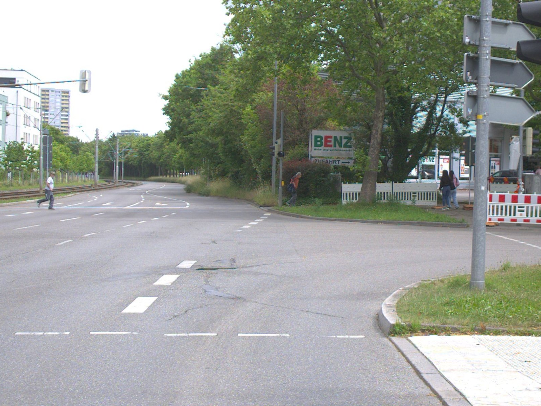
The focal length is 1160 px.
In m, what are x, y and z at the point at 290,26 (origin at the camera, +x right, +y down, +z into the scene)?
(0.79, -6.92, 45.82)

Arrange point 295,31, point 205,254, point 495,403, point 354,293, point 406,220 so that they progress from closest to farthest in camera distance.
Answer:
point 495,403 → point 354,293 → point 205,254 → point 406,220 → point 295,31

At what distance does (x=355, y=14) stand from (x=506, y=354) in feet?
109

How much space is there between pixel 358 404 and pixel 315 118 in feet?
170

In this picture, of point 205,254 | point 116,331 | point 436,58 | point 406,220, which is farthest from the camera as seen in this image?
point 436,58

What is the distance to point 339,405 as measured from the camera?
25.9 feet

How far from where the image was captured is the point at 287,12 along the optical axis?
1731 inches

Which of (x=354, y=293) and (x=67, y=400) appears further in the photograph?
(x=354, y=293)

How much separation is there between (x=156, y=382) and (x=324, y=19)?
35561 millimetres

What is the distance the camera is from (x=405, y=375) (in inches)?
360

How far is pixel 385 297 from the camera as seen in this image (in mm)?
14613

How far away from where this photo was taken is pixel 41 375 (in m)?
8.95

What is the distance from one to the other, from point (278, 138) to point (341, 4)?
17792 millimetres

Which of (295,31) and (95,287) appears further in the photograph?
(295,31)

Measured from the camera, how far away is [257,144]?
6287cm

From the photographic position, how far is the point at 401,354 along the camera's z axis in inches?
399

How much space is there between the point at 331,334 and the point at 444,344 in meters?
1.24

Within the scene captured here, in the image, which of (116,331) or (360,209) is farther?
(360,209)

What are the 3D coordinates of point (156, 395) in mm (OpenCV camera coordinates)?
(-816, 1365, 8303)

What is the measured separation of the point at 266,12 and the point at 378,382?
34544 mm

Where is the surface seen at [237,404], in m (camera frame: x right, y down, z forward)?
(-0.22, 1.37, 7.92)

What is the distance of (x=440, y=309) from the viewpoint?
1215 centimetres

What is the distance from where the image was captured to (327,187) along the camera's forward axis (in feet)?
176
